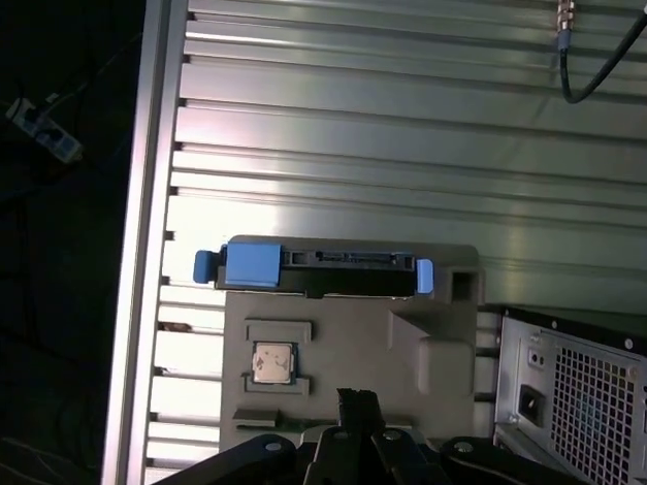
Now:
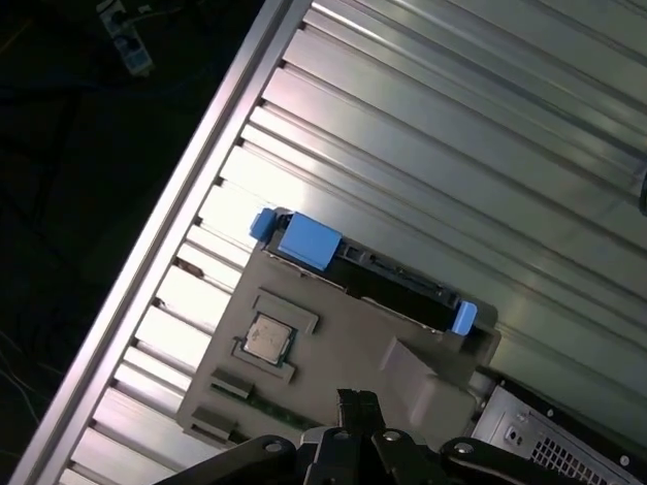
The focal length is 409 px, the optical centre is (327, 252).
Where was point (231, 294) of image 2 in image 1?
[223, 335]
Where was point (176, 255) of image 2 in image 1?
[158, 319]
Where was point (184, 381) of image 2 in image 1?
[213, 433]
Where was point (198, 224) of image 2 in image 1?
[167, 283]
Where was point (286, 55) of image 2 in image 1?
[182, 92]
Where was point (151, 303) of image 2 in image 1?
[153, 374]
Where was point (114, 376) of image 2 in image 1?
[146, 454]
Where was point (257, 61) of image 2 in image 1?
[158, 109]
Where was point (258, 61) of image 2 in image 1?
[159, 108]
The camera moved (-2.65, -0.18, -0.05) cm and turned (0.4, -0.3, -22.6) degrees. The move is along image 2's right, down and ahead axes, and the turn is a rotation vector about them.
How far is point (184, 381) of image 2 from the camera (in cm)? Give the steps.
In image 1: (213, 433)
Lens distortion: small
With the camera's turn undone = (213, 433) rotated by (-0.4, 0.3, 22.6) degrees = (154, 379)
Shift in x = 154 - 184 = -30 px
Pixels from centre = 154 - 327 = -173 px
Depth = (focal length * move right - pixels from centre * move ahead) / shift = (409 * (-2.65) - (-173) * (-0.05)) / (-30) = (-1083.85 - 8.65) / (-30) = -1092.5 / (-30) = 36.4 cm
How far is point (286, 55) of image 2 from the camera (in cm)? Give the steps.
In image 1: (182, 92)
Lens distortion: small
With the camera's turn undone = (182, 92) rotated by (-0.4, 0.3, 22.6) degrees = (256, 53)
Shift in x = 256 - 286 = -30 px
Pixels from centre = 256 - 327 = -71 px
Depth = (focal length * move right - pixels from centre * move ahead) / shift = (409 * (-2.65) - (-71) * (-0.05)) / (-30) = (-1083.85 - 3.55) / (-30) = -1087.4 / (-30) = 36.2 cm
